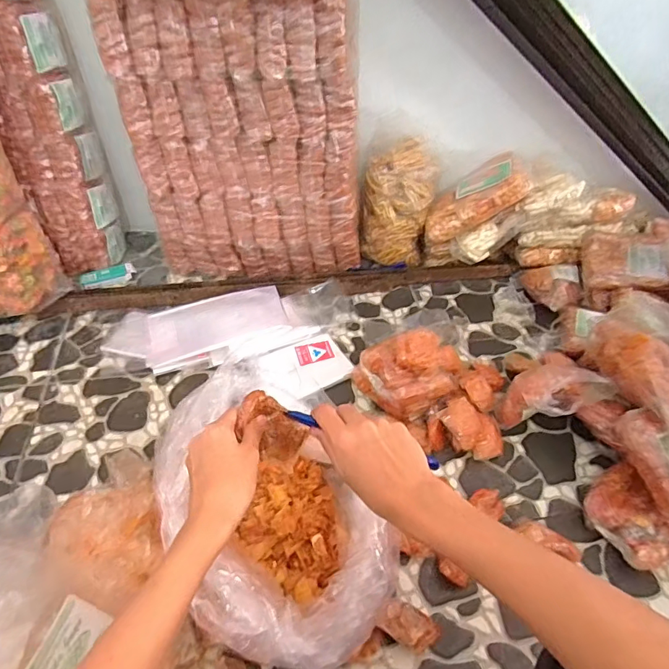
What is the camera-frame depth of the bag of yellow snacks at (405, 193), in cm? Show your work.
Edge pixels: (406, 134), (389, 266)
True size across the line of sight ≈ 31.8 cm
Size in pixels = √((406 - 389)² + (266 - 134)²) = 133 px
Focal length ≈ 470 px
Distance = focal length × true size / size in pixels = 470 × 31.8 / 133 = 112.4 cm
